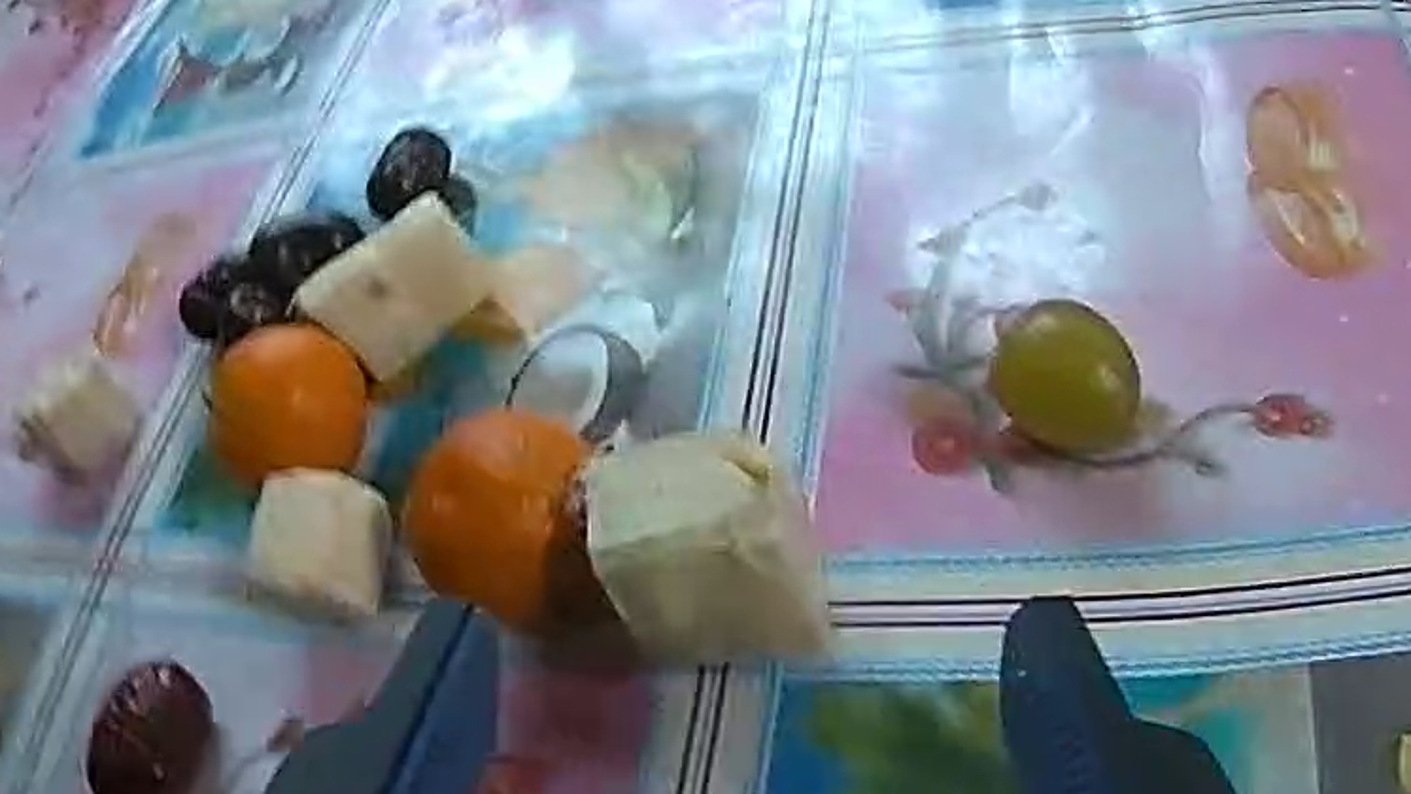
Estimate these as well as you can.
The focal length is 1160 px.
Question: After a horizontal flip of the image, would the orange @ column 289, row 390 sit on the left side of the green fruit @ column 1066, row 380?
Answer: no

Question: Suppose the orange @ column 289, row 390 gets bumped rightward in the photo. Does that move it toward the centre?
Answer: yes

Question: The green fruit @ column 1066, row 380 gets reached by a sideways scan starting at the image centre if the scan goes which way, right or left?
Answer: right

